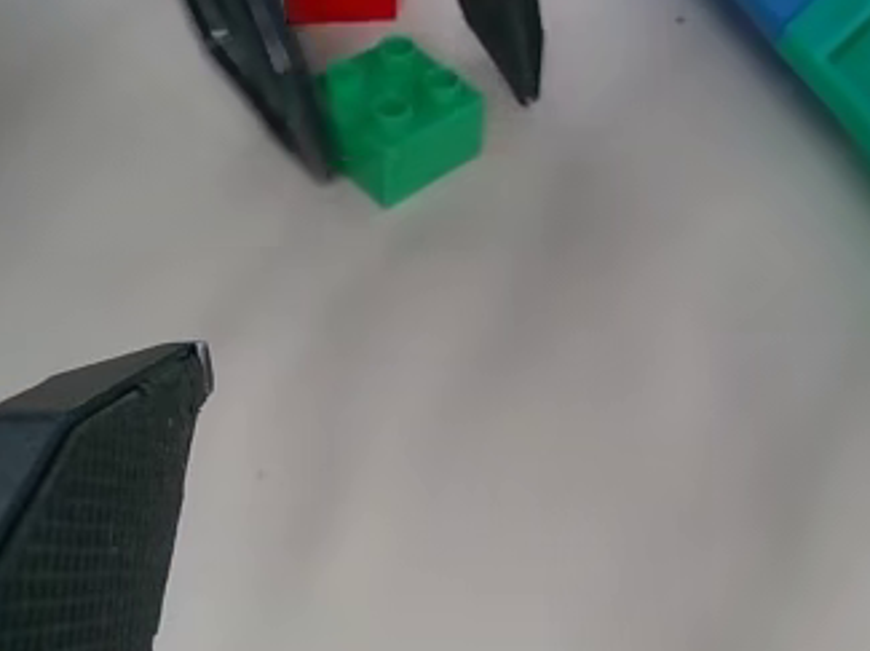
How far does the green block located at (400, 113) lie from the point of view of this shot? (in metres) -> 0.241 m.
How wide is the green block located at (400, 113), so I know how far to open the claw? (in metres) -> 0.033 m.
